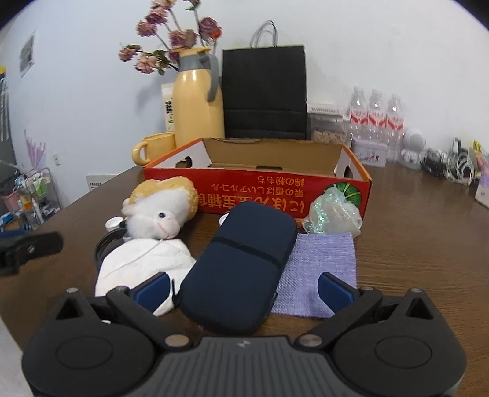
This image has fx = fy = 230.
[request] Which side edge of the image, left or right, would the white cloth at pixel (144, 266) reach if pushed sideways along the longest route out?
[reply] right
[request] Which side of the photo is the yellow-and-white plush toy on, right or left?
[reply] left
